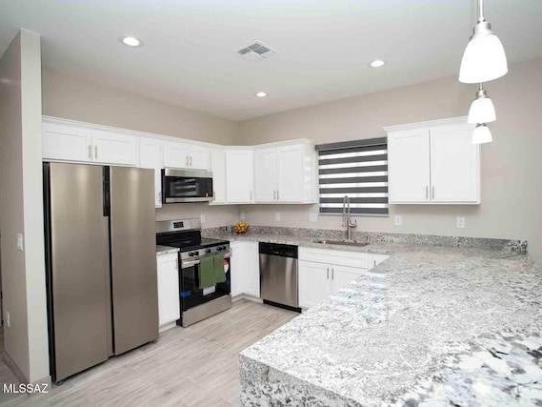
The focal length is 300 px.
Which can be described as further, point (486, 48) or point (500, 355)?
point (486, 48)

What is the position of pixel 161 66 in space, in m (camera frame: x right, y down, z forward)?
(-1.06, -1.33, 2.92)

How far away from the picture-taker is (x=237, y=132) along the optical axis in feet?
17.0

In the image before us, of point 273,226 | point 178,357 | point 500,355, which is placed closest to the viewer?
point 500,355

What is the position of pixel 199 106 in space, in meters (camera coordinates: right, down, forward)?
(-1.00, -1.36, 4.23)

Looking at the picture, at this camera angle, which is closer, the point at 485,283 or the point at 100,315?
the point at 485,283

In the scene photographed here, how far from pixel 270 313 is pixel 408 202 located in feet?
7.00

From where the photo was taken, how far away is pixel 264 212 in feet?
15.8

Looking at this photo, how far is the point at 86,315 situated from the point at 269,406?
7.46 feet

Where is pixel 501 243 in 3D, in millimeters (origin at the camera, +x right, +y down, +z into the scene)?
(2291, 397, 3019)

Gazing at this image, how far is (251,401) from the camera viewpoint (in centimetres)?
94

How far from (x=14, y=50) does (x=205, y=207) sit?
2705mm

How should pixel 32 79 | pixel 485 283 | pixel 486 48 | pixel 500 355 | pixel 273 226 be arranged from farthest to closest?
1. pixel 273 226
2. pixel 32 79
3. pixel 485 283
4. pixel 486 48
5. pixel 500 355

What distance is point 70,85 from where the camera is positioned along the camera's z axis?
3.15m

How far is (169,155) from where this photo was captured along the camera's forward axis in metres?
3.69

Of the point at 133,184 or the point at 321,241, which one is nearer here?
the point at 133,184

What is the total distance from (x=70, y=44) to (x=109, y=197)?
1296 millimetres

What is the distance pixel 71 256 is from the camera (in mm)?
2447

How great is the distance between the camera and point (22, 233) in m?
2.28

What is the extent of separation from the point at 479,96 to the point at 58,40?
3.10m

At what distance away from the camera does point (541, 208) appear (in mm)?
2840

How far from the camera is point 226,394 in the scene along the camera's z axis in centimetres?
229

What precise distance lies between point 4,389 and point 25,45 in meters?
2.65
